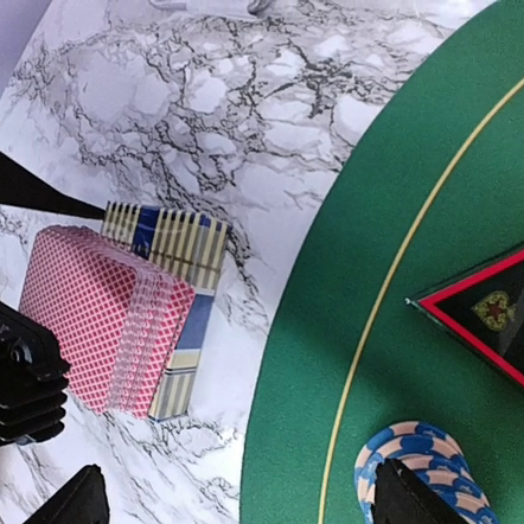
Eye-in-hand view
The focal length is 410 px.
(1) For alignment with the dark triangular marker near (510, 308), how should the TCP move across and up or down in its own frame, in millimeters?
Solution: 83 millimeters right and 33 millimeters up
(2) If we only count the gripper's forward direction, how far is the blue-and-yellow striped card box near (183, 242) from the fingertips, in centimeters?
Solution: approx. 9.6 centimeters
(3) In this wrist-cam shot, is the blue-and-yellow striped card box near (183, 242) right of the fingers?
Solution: nope
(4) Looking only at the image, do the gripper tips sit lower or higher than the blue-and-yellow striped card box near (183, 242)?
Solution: lower
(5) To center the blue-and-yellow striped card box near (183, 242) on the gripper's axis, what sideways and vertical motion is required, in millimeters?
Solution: 23 millimeters left and 29 millimeters up
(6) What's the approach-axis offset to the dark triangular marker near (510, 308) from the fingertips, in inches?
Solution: approx. 1.2 inches
